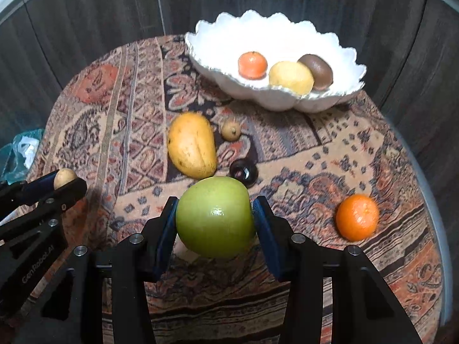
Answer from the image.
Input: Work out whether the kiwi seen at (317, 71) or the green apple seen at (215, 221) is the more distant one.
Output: The more distant is the kiwi.
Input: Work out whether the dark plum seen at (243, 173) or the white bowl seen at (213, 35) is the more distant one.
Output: The more distant is the white bowl.
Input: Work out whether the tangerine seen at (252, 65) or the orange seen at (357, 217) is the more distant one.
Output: The more distant is the tangerine.
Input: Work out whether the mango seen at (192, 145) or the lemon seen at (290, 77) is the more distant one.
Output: The more distant is the lemon.
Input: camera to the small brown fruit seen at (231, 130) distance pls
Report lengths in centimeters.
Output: Somewhere near 21.5cm.
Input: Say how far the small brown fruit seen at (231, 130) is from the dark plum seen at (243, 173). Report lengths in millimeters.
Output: Straight line: 56mm.
